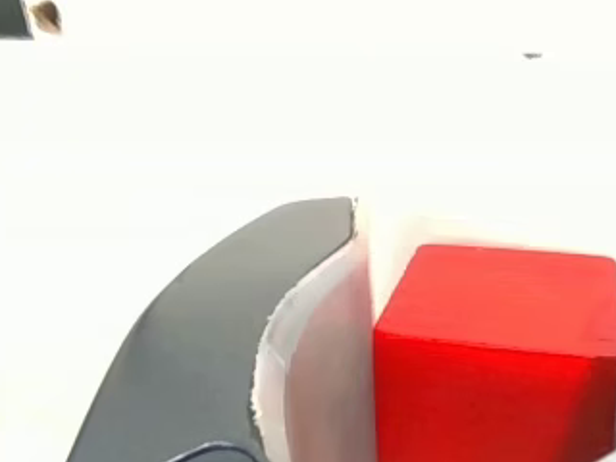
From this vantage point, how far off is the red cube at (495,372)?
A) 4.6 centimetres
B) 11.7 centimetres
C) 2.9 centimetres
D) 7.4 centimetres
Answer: B)
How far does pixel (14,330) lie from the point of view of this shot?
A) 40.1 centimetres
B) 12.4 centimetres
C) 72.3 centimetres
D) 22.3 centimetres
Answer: D)
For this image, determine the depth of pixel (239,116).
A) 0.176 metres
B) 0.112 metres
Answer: A)
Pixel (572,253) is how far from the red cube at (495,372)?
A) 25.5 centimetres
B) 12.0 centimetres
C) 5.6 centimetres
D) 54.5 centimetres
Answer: C)
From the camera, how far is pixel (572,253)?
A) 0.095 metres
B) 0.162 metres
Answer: B)
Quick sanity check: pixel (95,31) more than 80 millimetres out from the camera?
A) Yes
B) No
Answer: A)
